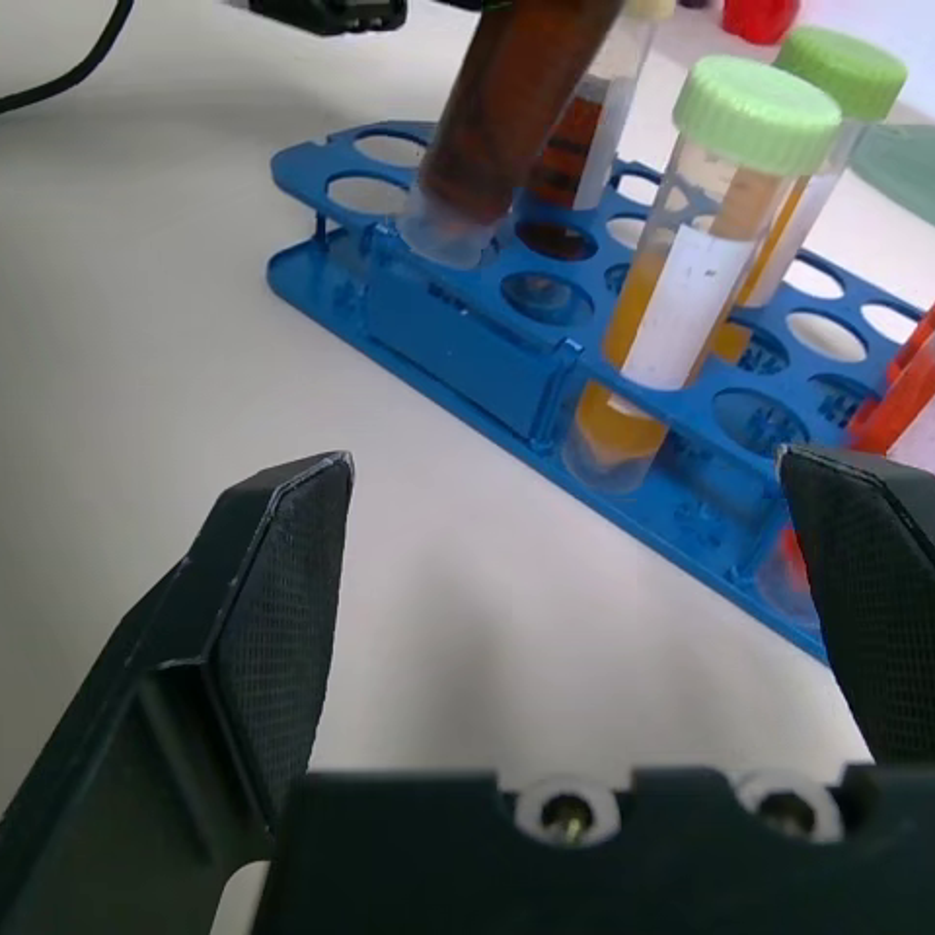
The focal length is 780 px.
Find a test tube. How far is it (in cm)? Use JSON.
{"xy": [532, 49], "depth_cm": 18.7}
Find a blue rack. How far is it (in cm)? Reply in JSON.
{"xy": [497, 339], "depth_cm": 22.3}
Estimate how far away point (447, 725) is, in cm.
16.6
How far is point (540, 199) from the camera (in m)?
0.274
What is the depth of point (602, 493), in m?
0.227
